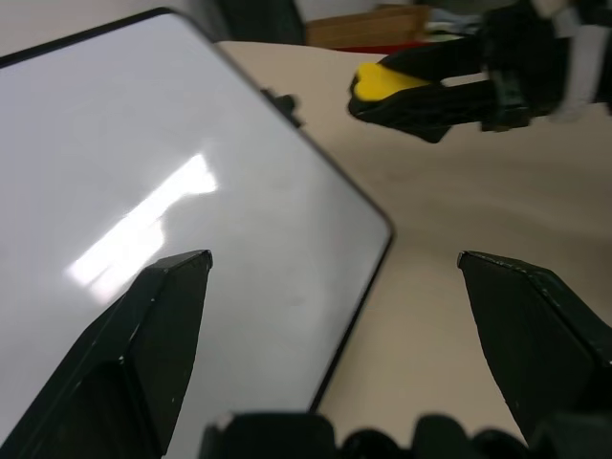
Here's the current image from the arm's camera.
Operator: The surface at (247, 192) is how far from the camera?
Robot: That's 0.203 meters.
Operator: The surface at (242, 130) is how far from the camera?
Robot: That's 0.220 meters.
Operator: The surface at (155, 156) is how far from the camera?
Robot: That's 0.181 meters.
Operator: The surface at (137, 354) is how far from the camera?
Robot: That's 0.061 meters.
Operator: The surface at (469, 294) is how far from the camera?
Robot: That's 0.100 meters.
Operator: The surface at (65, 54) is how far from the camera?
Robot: That's 0.177 meters.
